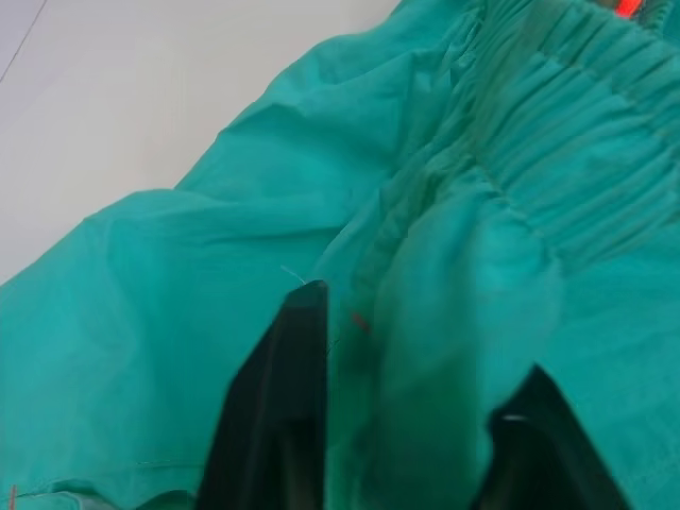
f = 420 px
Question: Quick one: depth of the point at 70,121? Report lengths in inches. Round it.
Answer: 9 in.

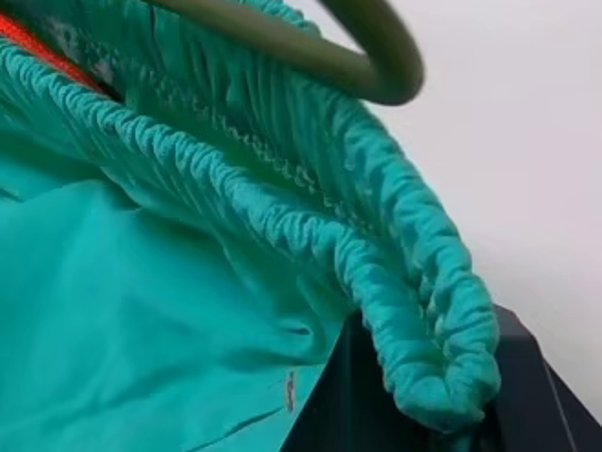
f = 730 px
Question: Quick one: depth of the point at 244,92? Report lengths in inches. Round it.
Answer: 4 in.

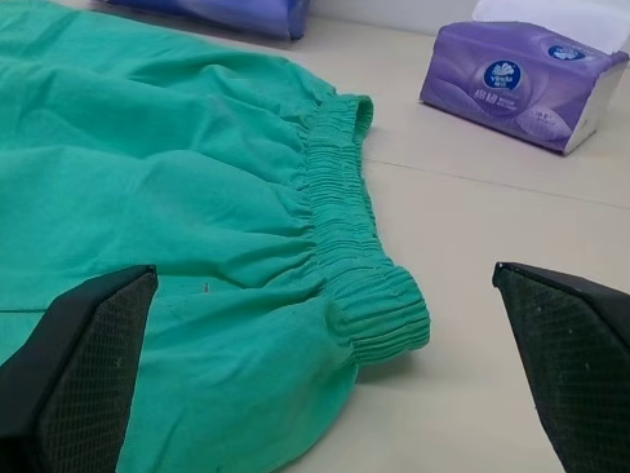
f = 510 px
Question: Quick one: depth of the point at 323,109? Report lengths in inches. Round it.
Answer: 13 in.

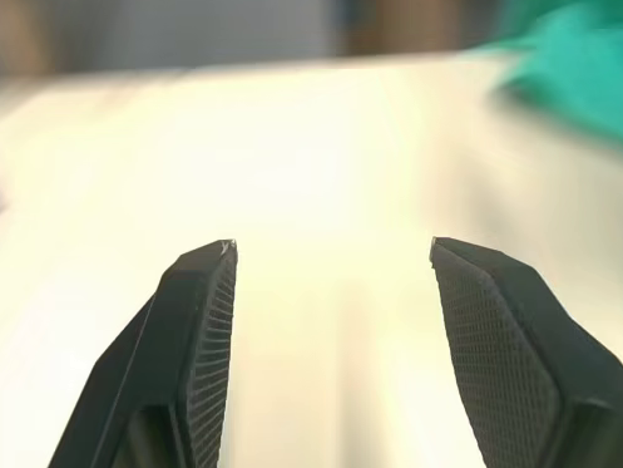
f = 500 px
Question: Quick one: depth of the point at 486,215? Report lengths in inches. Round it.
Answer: 11 in.

